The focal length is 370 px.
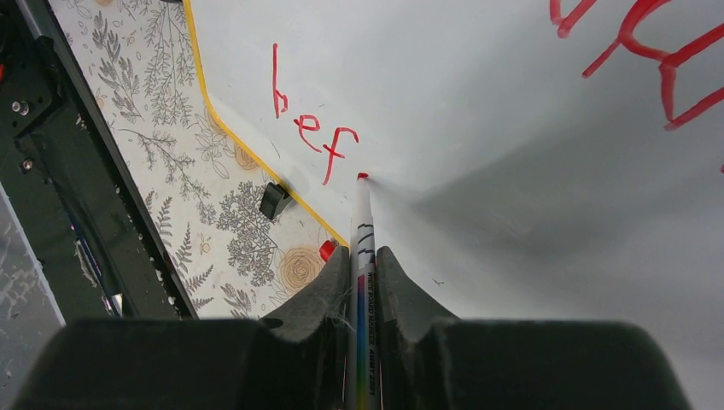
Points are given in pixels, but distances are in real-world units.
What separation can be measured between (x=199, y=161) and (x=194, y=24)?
12.7 cm

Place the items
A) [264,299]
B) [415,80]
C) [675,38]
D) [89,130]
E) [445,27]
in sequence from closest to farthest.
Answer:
[675,38] → [445,27] → [415,80] → [264,299] → [89,130]

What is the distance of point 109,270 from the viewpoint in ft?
1.12

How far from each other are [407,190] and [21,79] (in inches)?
16.26

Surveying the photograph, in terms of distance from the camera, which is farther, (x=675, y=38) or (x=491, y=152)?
(x=491, y=152)

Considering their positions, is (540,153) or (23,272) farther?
(23,272)

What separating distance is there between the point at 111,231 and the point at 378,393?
1.141 feet

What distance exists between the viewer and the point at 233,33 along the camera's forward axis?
7.68 inches

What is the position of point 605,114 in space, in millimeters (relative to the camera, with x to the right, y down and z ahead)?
(64, -25, 97)

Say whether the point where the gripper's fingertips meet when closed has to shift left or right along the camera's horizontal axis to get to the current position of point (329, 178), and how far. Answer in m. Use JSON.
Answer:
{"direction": "left", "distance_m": 0.021}

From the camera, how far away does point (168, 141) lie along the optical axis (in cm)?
32.2

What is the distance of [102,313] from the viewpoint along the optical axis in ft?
1.12

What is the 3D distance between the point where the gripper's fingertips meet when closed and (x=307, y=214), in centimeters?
14.8

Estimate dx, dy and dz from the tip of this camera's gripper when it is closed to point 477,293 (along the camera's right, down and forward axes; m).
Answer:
(0.058, 0.024, 0.038)

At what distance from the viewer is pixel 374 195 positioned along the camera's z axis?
0.20m

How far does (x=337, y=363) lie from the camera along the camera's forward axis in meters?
0.08

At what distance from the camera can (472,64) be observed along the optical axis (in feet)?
0.38

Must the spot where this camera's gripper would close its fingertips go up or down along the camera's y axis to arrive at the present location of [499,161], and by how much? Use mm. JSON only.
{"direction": "up", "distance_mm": 35}

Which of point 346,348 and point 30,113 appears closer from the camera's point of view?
point 346,348

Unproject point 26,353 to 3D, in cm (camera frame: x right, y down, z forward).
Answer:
(-34.2, 14.5, 36.9)

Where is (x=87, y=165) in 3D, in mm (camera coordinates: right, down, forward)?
(-263, -42, 345)

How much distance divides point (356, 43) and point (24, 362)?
1.526 feet

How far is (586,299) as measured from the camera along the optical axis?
14.3cm

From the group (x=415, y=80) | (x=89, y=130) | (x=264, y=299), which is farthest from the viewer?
(x=89, y=130)

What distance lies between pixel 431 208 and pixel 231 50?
14.2 centimetres

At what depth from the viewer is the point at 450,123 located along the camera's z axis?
135 millimetres

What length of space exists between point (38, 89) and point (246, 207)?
0.25 metres
